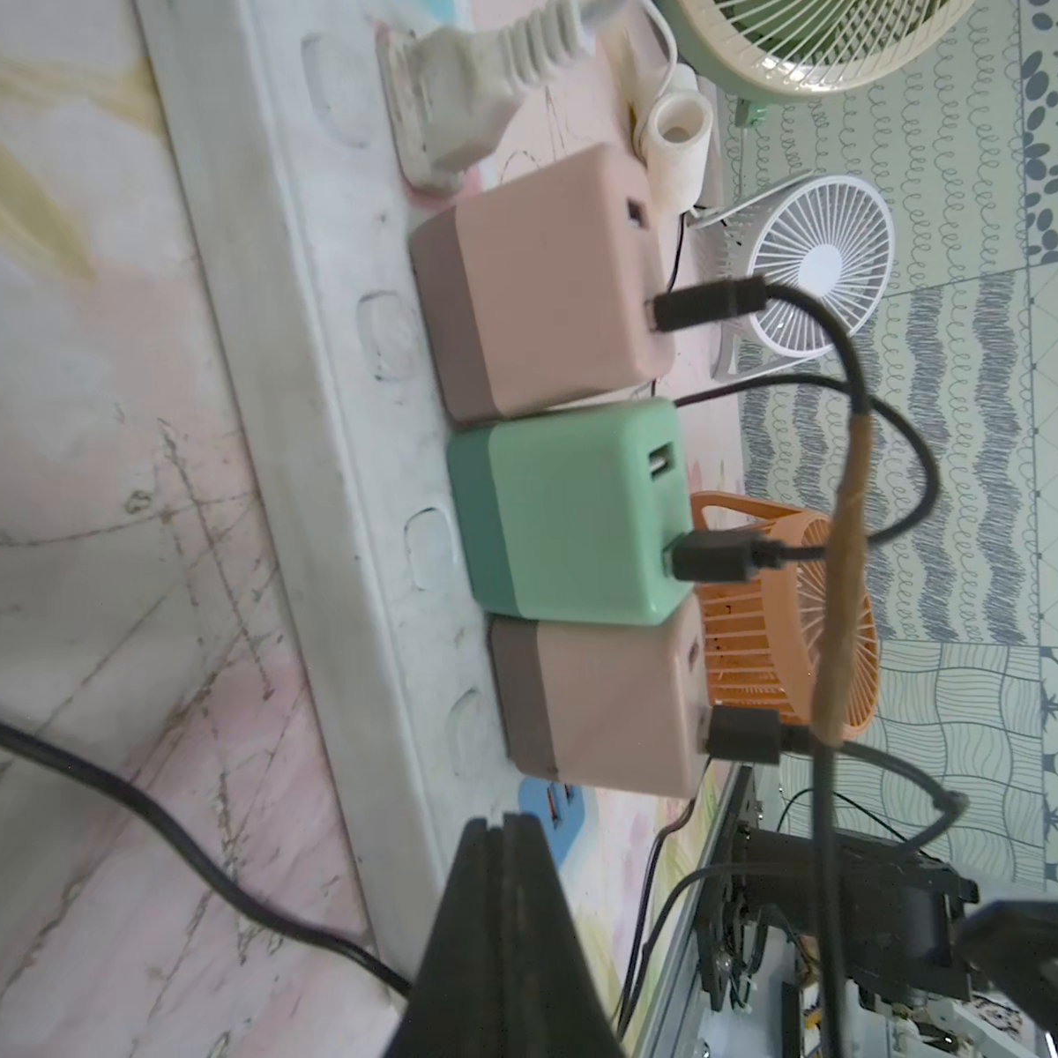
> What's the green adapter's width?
2.0 in
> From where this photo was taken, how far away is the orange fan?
13.4 in
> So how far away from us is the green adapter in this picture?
4.7 in
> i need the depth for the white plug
4.7 in
